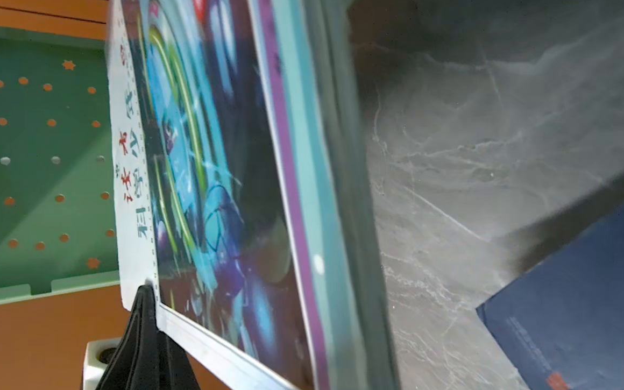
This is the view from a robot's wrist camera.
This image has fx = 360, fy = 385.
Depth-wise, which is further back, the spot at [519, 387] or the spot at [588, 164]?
spot at [519, 387]

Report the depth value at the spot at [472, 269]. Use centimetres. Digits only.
18.5

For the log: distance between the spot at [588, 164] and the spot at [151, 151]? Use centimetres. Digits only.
19.7

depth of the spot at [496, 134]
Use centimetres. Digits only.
17.1

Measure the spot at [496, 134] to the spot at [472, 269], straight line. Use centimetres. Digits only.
6.6

